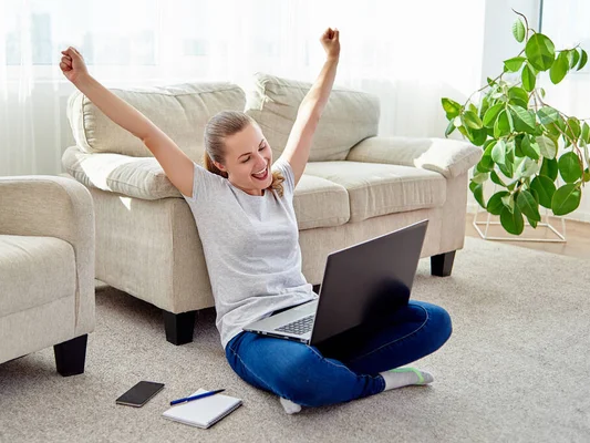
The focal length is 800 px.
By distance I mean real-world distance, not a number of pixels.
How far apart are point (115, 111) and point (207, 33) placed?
1621 mm

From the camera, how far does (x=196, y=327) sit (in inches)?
106

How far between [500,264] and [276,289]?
1.69m

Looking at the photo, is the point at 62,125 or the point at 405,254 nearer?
the point at 405,254

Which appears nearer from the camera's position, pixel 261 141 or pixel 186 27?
pixel 261 141

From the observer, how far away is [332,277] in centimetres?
182

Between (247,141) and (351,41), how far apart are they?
2308 millimetres

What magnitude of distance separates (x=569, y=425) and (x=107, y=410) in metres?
1.16

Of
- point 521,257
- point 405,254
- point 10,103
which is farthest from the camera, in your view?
point 521,257

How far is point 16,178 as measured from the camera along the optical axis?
229 centimetres

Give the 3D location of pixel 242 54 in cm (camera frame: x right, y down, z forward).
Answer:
(-25, -80, 385)

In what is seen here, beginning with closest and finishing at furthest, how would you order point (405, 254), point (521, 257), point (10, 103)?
point (405, 254) < point (10, 103) < point (521, 257)

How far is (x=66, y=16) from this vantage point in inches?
129

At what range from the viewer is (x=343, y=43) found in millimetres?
4338

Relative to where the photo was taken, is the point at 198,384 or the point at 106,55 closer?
the point at 198,384

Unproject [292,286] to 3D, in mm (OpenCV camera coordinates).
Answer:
(-6, 186, 2307)

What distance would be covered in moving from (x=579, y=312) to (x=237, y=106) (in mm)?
1523

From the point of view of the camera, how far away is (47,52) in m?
3.25

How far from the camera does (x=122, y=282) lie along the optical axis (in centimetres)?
270

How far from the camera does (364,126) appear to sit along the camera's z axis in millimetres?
3699

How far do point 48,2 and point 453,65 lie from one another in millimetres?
2552

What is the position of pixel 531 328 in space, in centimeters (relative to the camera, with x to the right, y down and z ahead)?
(81, 36, 274)

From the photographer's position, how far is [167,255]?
2452 mm
